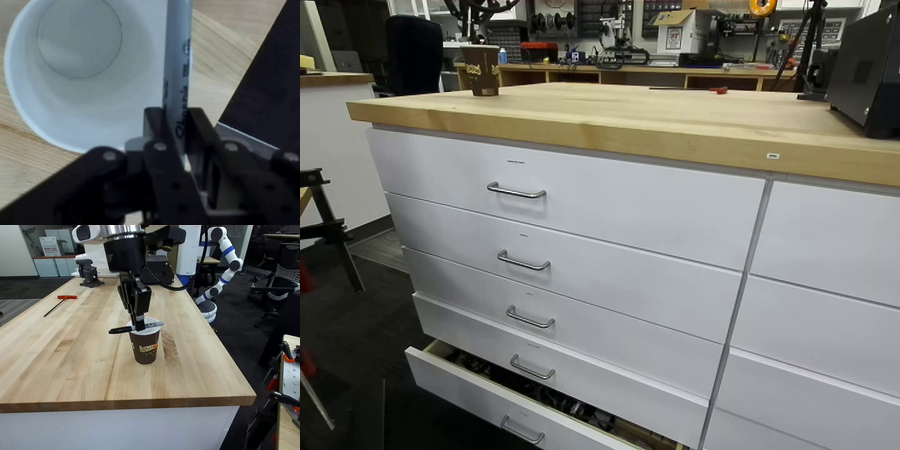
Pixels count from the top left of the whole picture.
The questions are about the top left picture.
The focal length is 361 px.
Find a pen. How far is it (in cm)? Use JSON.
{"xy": [178, 48], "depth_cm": 15.6}
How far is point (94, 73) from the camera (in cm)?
27.2
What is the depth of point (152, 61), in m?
0.218
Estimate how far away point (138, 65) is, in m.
0.238
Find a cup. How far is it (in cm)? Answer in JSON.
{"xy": [88, 105], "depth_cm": 23.6}
